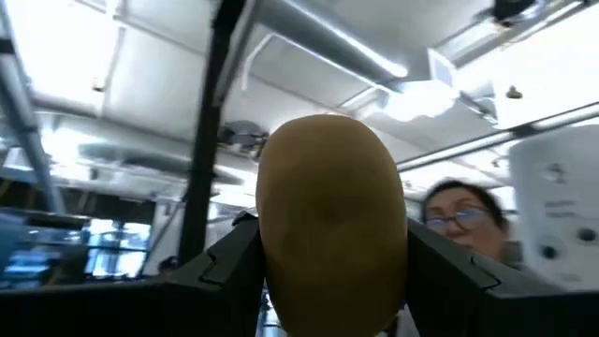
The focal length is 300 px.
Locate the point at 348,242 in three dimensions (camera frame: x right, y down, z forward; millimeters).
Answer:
(13, 20, 83)

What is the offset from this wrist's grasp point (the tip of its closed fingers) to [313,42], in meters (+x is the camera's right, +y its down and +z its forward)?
(0.074, -0.987, 2.161)

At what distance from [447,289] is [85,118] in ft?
13.339

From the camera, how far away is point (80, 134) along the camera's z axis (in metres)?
3.297

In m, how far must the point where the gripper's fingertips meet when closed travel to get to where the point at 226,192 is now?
4.690

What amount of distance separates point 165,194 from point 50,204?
1.391 metres

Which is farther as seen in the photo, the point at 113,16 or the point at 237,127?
the point at 237,127

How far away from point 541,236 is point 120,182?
4966 millimetres

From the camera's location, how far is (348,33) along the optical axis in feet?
7.612

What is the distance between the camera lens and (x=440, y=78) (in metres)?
2.683

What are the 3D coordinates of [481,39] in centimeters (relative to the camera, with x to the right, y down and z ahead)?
(149.0, -109.3, 248.9)

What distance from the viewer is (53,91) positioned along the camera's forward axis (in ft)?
9.309

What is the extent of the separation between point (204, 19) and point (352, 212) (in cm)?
253.0

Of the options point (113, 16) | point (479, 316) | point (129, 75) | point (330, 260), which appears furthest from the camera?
point (129, 75)

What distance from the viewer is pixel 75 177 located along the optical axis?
13.502ft

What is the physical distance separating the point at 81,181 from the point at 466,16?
16.214 feet

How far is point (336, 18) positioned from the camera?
2242 mm

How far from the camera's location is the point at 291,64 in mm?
2734

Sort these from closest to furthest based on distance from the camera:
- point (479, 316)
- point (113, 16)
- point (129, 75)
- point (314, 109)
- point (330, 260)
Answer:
point (479, 316) → point (330, 260) → point (113, 16) → point (129, 75) → point (314, 109)

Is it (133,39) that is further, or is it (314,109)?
(314,109)

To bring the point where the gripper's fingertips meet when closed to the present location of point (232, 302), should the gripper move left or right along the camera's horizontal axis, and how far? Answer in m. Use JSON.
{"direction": "left", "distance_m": 0.026}

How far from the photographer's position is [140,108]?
3.191 metres

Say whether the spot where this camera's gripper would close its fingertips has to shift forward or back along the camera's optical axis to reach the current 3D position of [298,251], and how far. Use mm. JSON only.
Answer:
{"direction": "back", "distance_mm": 26}

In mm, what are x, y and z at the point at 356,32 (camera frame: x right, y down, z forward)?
(425, -1092, 2367)

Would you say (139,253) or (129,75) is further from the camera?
(139,253)

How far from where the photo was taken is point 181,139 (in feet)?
12.658

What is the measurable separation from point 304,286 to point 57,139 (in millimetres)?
4288
